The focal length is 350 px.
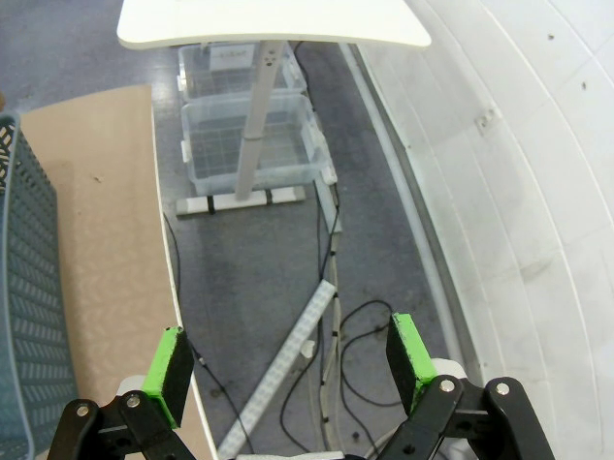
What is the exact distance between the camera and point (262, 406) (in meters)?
1.081

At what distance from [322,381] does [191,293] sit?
21.83 inches

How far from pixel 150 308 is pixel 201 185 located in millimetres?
1010

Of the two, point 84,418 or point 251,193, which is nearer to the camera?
point 84,418

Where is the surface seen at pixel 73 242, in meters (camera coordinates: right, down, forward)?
(-0.252, 0.012, 0.324)

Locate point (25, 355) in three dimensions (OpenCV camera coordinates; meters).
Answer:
(-0.204, 0.089, 0.185)

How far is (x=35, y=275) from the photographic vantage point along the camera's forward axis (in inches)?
9.50

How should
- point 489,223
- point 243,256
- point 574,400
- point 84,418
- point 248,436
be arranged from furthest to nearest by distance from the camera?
point 243,256 → point 489,223 → point 248,436 → point 574,400 → point 84,418

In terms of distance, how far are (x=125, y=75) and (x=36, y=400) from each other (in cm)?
170.8

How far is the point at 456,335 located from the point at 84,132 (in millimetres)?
1412

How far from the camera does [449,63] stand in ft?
3.798

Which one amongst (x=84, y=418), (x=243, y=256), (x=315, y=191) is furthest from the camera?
(x=315, y=191)

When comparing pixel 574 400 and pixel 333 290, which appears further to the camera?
pixel 333 290

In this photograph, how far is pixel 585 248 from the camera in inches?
29.93

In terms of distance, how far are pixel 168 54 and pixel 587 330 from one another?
2087 mm

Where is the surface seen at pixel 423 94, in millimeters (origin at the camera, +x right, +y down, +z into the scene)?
(483, -568, 1348)

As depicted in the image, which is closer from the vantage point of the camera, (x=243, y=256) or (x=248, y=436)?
(x=248, y=436)

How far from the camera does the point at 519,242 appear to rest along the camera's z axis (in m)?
1.008

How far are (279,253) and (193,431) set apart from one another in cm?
103.2

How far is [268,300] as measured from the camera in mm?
1238

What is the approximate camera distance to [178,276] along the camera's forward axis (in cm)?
119.7

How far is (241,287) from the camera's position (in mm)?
1235

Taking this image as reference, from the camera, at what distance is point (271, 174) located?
1.309 metres
